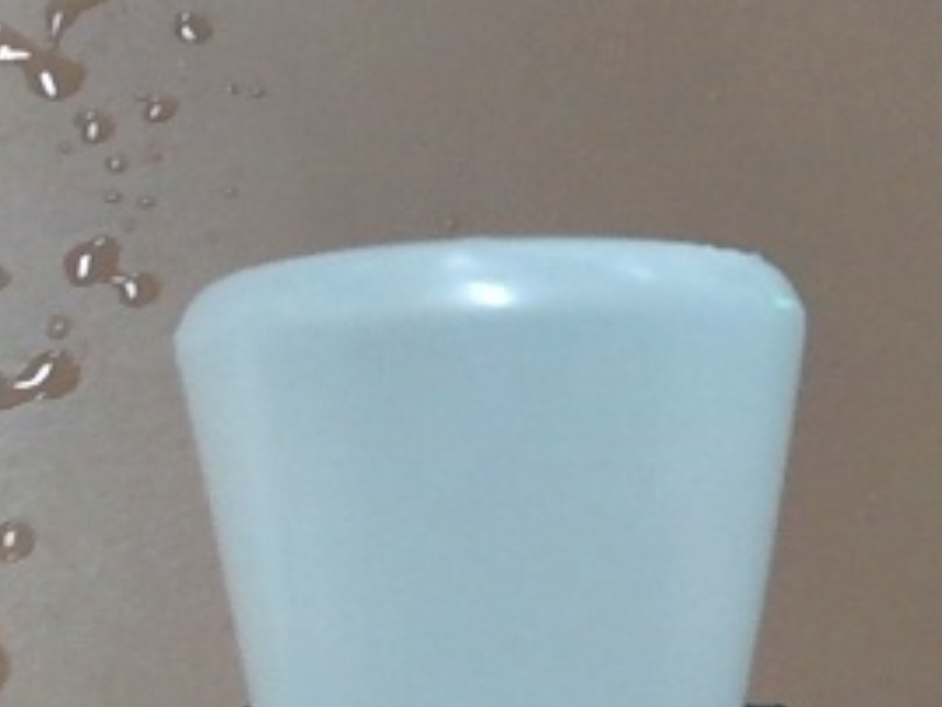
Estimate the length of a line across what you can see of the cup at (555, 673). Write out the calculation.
Actual size ~ 5.2 cm
Edges: (246, 673), (747, 673)
Apparent size = 747 - 246 = 501 px
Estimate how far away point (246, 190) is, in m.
0.39
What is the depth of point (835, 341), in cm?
42.8
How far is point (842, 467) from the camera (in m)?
0.41
